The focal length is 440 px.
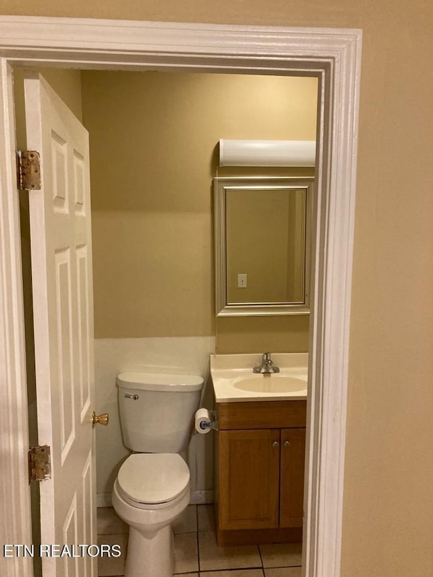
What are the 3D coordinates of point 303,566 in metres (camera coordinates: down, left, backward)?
(0.69, -0.21, -1.07)

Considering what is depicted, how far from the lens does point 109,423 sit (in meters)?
2.45

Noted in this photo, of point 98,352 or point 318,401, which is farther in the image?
point 98,352

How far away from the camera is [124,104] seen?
2.22 metres

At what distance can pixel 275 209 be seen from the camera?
2.33 metres

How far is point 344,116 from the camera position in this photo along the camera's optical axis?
2.94 feet

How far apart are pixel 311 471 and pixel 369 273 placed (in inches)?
18.7

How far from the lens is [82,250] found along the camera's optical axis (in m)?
1.42

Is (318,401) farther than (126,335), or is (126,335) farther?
(126,335)

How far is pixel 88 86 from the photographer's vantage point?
219 cm

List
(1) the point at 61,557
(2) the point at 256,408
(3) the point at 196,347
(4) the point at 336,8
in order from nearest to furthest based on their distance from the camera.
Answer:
(4) the point at 336,8 < (1) the point at 61,557 < (2) the point at 256,408 < (3) the point at 196,347

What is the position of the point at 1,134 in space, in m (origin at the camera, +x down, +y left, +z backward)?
(-0.31, 0.44, -0.88)

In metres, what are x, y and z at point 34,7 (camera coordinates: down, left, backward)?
(-0.54, 0.35, -0.84)

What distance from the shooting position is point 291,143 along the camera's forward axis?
2.25 meters

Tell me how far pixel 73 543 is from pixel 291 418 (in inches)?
44.3

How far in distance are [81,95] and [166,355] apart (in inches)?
55.9

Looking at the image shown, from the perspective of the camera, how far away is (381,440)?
3.27 ft

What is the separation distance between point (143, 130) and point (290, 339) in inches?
53.9

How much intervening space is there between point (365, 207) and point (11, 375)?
841 mm

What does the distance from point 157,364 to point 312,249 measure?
1.59 meters

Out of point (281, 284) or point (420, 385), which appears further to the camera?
point (281, 284)

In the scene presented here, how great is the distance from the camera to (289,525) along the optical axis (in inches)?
83.8

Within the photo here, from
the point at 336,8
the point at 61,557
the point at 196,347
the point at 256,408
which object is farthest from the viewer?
the point at 196,347
